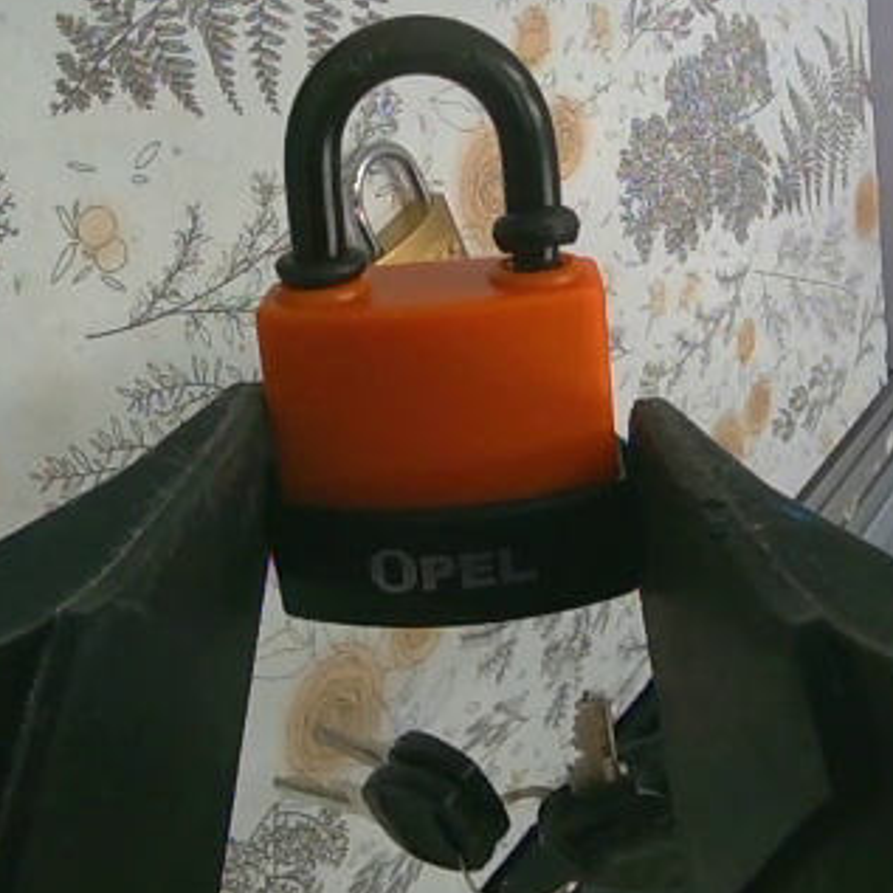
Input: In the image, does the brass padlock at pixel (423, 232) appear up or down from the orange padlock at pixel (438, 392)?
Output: up
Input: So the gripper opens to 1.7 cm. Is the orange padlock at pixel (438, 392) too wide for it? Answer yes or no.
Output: yes
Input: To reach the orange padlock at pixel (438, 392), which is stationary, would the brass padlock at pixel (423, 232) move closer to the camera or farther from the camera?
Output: closer
